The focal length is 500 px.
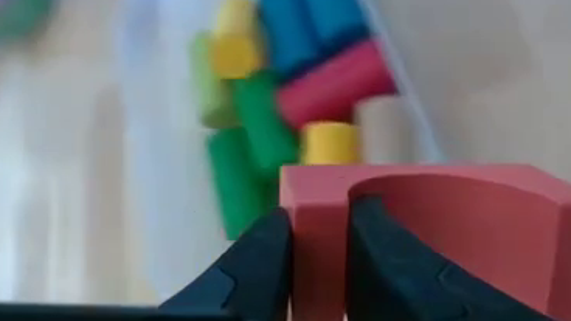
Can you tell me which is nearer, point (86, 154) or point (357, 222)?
point (357, 222)

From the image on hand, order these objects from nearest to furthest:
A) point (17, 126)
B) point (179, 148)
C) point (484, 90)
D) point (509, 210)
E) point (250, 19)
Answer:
point (509, 210), point (484, 90), point (250, 19), point (179, 148), point (17, 126)

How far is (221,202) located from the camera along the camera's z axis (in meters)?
0.283

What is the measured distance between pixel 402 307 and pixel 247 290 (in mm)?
21

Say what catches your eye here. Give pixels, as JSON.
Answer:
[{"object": "red arch block", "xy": [449, 242]}]

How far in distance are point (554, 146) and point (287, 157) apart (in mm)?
125

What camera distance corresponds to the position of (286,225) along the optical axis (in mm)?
91

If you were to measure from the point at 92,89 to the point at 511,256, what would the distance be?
0.393 meters

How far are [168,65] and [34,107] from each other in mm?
178

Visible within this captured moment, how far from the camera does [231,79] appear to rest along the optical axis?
30.2cm

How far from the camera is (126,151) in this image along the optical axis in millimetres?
384

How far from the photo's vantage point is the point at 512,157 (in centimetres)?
24.0

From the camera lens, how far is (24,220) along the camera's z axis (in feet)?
1.420

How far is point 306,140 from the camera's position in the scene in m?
0.264

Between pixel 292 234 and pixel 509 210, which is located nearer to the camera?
pixel 292 234

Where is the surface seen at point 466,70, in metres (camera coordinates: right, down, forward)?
(0.092, -0.046, 0.261)

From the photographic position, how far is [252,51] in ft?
0.919

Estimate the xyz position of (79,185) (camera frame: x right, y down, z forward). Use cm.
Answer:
(-17.0, 2.1, 40.4)
